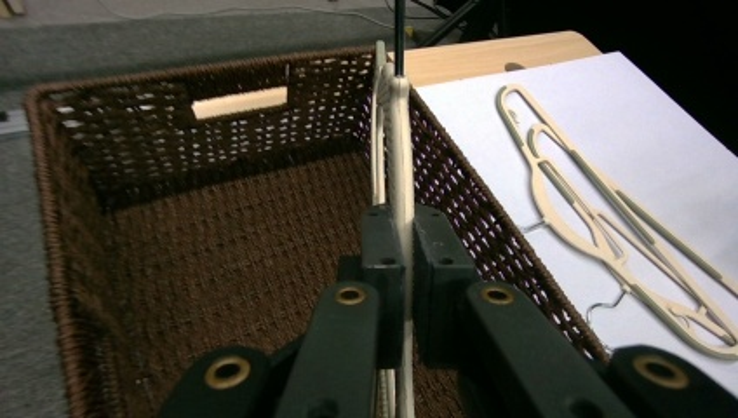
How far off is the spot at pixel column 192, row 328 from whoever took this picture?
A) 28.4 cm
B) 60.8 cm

A) 28.4 cm

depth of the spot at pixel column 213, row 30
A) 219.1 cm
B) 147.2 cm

B) 147.2 cm

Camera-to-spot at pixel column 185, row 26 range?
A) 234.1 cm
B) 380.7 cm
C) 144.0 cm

C) 144.0 cm

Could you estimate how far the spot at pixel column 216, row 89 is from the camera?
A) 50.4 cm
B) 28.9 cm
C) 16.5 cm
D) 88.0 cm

B) 28.9 cm

